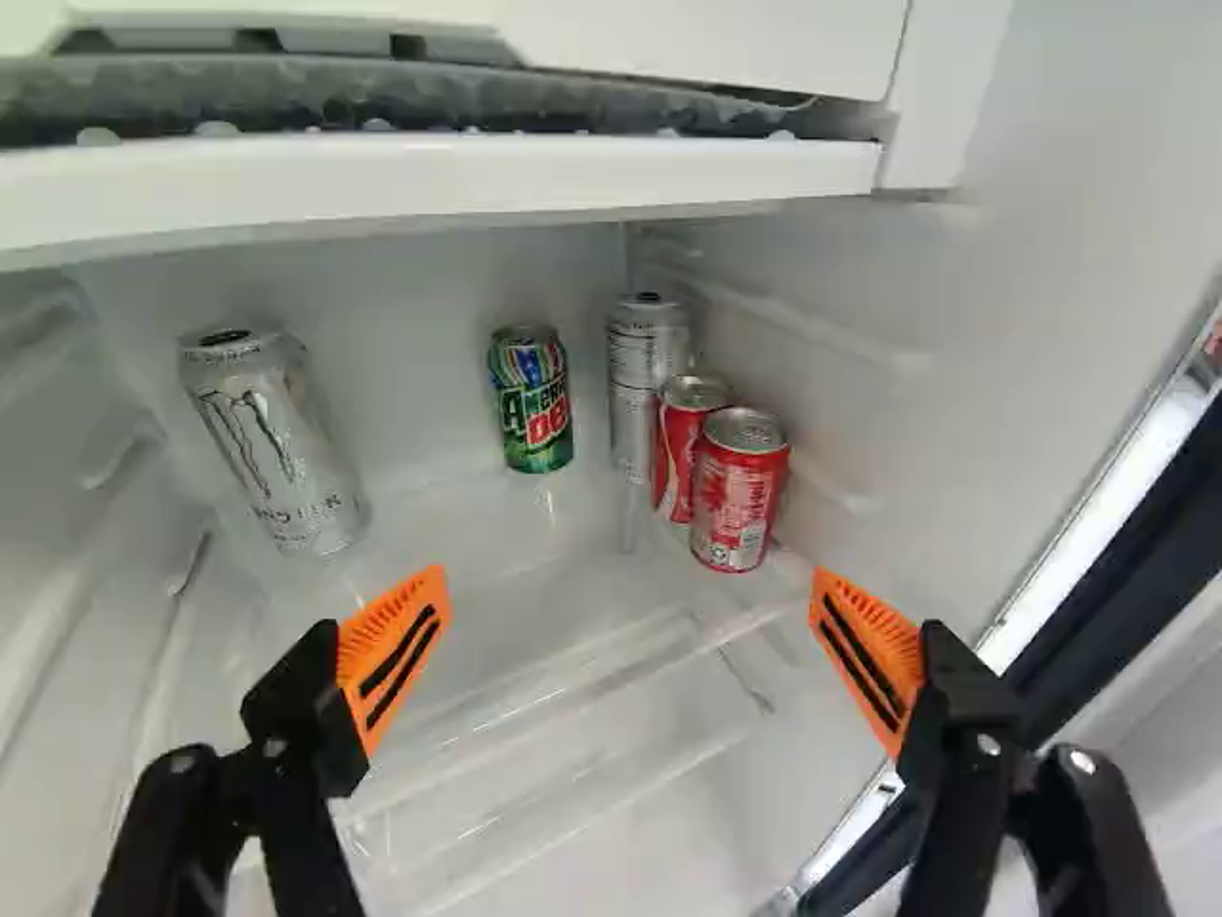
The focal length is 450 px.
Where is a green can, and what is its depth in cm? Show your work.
Location: (533, 402)
Edges: (523, 325), (538, 473)
Span in the image = √((538 − 523)² + (473 − 325)²) = 149 px
True span ≈ 12.7 cm
Distance from the camera = focal length × true span ÷ span in the image = 450 × 12.7 ÷ 149 = 38.4 cm
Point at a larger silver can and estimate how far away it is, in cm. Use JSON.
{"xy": [277, 446], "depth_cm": 27.6}
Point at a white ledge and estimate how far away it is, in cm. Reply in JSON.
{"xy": [442, 176], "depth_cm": 10.6}
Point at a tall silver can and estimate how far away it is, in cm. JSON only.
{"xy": [646, 383], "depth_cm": 34.6}
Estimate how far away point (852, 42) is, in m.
0.131
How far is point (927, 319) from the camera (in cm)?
20.5
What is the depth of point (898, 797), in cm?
31.4
